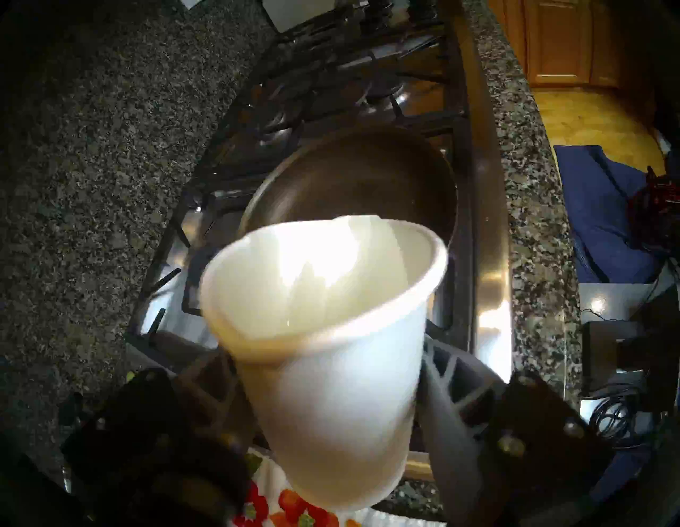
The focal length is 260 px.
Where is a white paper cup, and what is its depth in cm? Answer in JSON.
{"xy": [331, 390], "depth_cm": 6.1}
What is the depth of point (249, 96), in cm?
53.1
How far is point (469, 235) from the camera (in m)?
0.20
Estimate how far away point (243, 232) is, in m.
0.26
